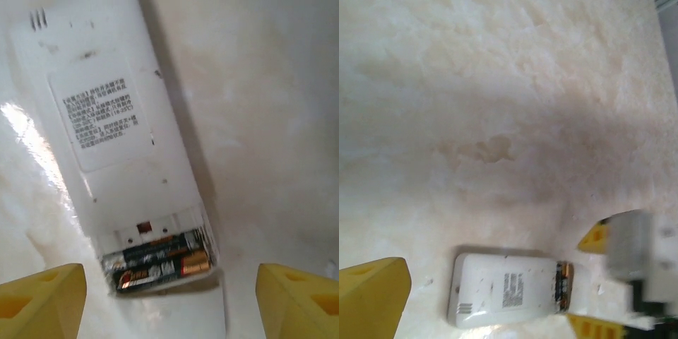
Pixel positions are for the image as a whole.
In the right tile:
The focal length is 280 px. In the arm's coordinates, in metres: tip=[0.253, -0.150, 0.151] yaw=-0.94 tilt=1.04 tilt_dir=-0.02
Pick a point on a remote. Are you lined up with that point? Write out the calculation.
Remote: at (503, 290)
Spot straight below the gripper: (397, 264)
Gap right in the image: about 0.078 m
Gap up in the image: about -0.021 m
Image right, in the arm's axes = (cos(yaw), sin(yaw)) = (cos(-0.94), sin(-0.94)) = (0.590, -0.808)
Image up, in the arm's axes = (-sin(yaw), cos(yaw)) = (0.808, 0.590)
Move = gap right * image right + gap up * image up = 0.078 * (0.590, -0.808) + (-0.021) * (0.808, 0.590) = (0.029, -0.075) m
Target = tip + move = (0.253, -0.150) + (0.029, -0.075) = (0.282, -0.225) m
Distance to move = sqrt(0.029^2 + (-0.075)^2) = 0.080 m
Lined up (within 0.02 m)? 0.080 >= 0.02, so no
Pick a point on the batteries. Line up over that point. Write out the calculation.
Batteries: at (563, 286)
Spot straight below the gripper: (397, 264)
Gap right in the image: about 0.157 m
Gap up in the image: about -0.022 m
Image right, in the arm's axes = (cos(yaw), sin(yaw)) = (cos(-0.94), sin(-0.94)) = (0.590, -0.808)
Image up, in the arm's axes = (-sin(yaw), cos(yaw)) = (0.808, 0.590)
Move = gap right * image right + gap up * image up = 0.157 * (0.590, -0.808) + (-0.022) * (0.808, 0.590) = (0.075, -0.140) m
Target = tip + move = (0.253, -0.150) + (0.075, -0.140) = (0.328, -0.290) m
Distance to move = sqrt(0.075^2 + (-0.140)^2) = 0.159 m
Lined up before the move (within 0.02 m)? 0.159 >= 0.02, so no
